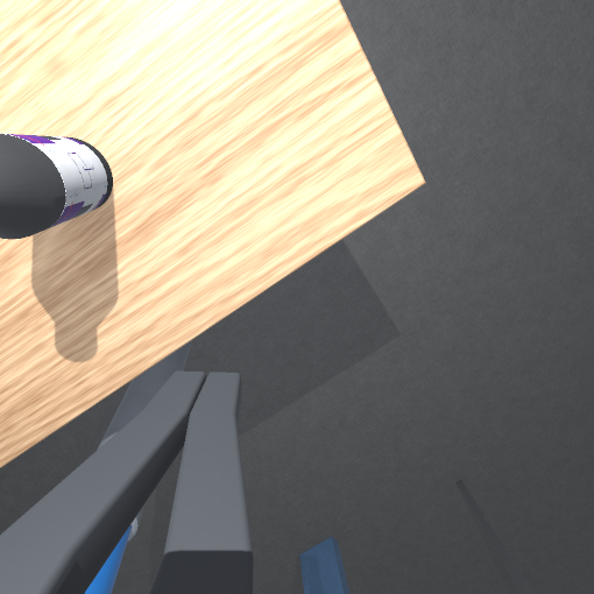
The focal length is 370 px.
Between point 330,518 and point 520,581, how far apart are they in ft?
2.58

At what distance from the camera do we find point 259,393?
145.2cm

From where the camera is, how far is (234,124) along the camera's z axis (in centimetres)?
34.1

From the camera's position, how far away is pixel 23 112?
12.58 inches

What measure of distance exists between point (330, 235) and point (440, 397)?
1.41 metres

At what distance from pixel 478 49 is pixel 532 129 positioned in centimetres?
31.8

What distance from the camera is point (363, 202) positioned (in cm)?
38.2

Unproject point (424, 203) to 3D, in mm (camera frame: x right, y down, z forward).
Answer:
(431, -316, 1248)

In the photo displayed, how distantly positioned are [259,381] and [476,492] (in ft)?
4.24

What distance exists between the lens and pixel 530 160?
1236 millimetres

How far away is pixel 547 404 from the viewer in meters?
1.67

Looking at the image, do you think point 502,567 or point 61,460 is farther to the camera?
point 502,567

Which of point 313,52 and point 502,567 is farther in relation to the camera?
point 502,567

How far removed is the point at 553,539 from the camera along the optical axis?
6.765 feet

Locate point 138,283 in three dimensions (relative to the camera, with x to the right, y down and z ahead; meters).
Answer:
(-0.163, -0.014, 0.385)

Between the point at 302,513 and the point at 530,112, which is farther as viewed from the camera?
the point at 302,513

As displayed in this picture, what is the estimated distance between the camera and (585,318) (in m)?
1.51
